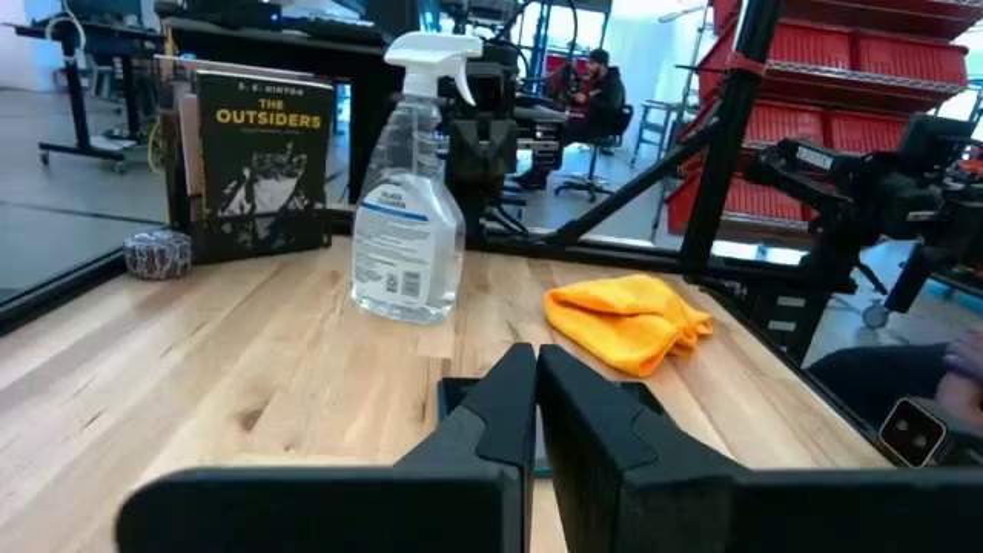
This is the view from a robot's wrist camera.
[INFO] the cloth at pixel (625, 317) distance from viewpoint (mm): 552
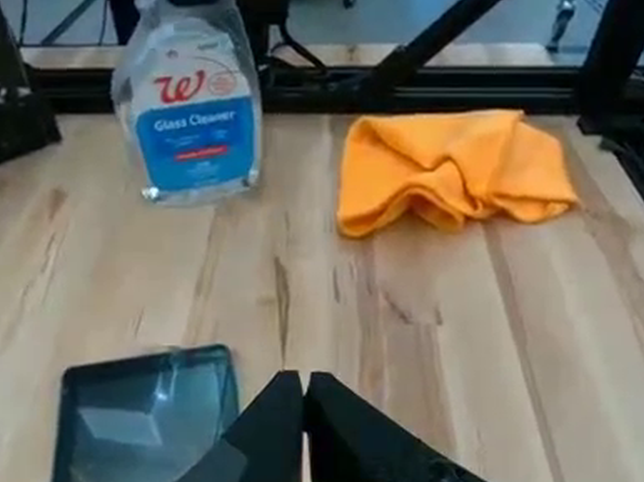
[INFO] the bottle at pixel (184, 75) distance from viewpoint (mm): 384
